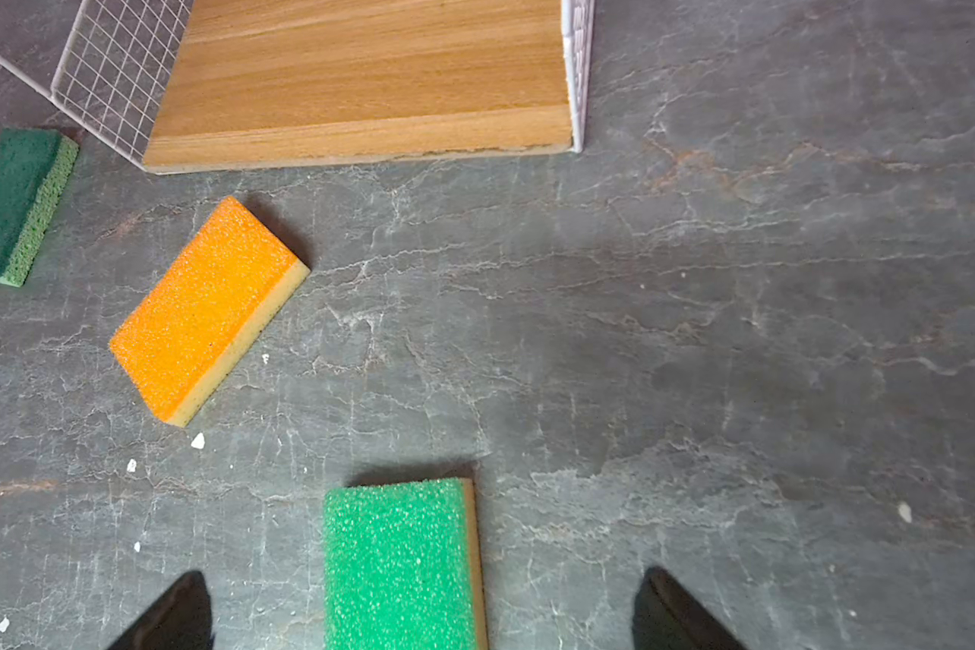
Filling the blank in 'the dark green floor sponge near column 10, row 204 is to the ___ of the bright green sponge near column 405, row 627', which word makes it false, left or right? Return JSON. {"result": "right"}
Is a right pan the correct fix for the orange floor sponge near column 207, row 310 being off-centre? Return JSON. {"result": "no"}
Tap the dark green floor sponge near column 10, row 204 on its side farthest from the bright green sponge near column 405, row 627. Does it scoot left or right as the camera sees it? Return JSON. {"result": "right"}
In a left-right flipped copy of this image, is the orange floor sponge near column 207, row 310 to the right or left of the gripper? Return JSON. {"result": "right"}
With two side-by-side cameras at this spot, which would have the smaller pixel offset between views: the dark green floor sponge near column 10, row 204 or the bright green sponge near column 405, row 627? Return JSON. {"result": "the dark green floor sponge"}
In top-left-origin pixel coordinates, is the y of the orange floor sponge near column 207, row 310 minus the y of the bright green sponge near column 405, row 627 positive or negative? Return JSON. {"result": "negative"}
